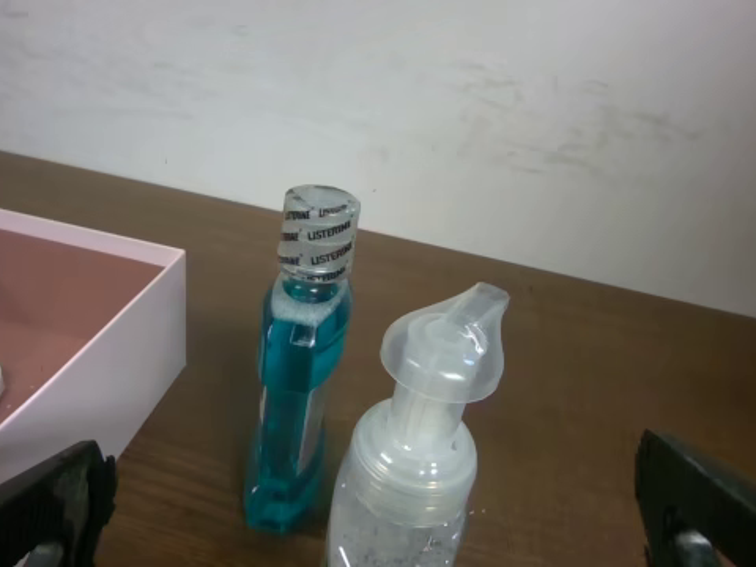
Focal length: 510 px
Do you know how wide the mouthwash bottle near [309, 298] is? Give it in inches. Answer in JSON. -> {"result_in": 1.3}
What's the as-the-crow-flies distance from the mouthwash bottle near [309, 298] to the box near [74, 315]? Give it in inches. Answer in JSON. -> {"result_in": 9.2}
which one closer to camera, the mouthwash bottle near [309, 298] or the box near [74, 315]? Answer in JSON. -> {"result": "mouthwash bottle"}
